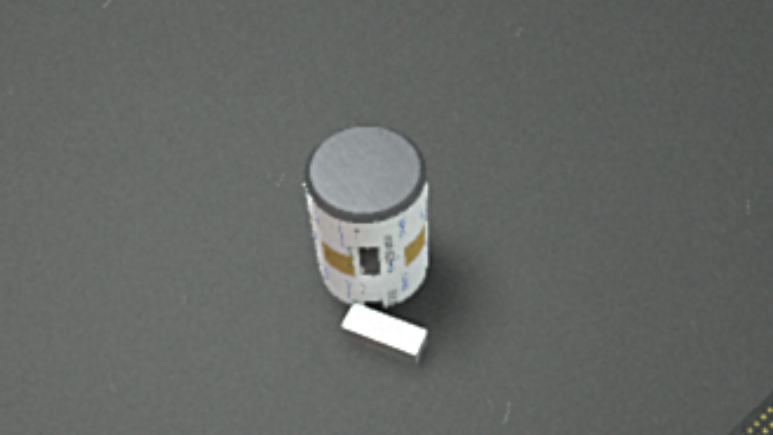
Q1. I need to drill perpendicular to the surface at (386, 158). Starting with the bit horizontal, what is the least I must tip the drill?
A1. 90 deg.

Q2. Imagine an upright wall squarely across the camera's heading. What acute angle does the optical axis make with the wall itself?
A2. 35 deg.

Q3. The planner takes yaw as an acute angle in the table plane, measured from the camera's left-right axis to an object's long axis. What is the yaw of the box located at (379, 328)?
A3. 25 deg.

